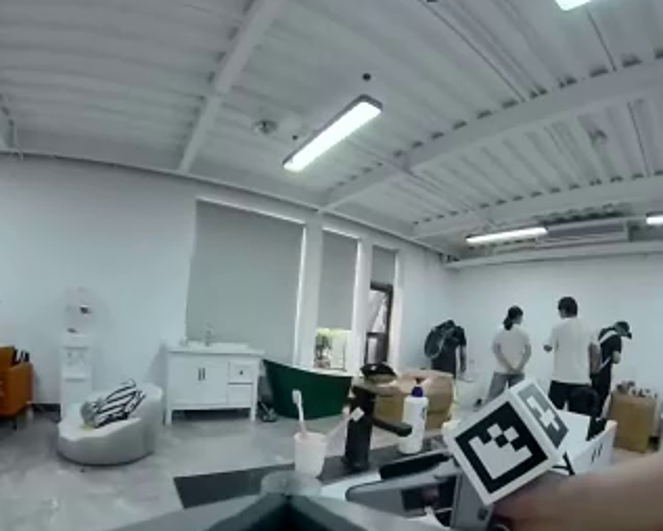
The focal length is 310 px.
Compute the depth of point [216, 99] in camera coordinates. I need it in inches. Maybe 87.9 in.
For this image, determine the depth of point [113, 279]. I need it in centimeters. 283.0 cm, roughly.
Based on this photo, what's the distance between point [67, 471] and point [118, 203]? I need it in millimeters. Best guess: 2658 mm.
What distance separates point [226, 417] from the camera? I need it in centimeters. Its depth is about 296.1 cm.
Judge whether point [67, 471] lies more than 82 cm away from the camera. Yes
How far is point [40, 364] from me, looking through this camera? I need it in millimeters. The camera is 2232 mm from point [40, 364].
